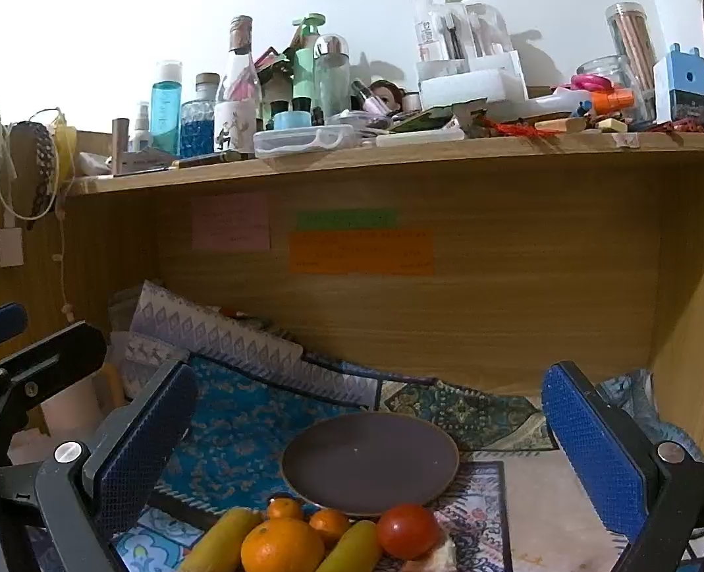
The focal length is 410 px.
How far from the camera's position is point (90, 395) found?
43.7cm

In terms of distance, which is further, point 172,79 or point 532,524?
point 172,79

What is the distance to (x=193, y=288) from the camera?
0.65 m

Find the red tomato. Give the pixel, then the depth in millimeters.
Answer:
(409, 530), 274 millimeters

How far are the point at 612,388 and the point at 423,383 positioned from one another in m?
0.27

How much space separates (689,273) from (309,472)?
18.80 inches

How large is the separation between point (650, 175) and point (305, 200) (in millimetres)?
472

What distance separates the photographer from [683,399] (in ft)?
1.09

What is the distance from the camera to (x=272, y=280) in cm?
60.0

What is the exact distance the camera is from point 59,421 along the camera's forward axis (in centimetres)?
39.8

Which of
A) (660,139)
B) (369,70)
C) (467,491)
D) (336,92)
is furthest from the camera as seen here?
(369,70)

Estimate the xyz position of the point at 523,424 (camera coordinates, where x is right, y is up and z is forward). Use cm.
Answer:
(22.7, -19.0, 49.1)

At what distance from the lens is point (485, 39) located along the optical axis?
0.40 m

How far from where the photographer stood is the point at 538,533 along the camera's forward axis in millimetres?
292

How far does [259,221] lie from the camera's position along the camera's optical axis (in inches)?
23.02

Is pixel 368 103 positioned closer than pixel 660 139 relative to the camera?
No

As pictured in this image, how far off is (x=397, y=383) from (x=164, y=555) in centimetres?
37.6

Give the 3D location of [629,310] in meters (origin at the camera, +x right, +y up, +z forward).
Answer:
(0.365, -0.039, 0.448)
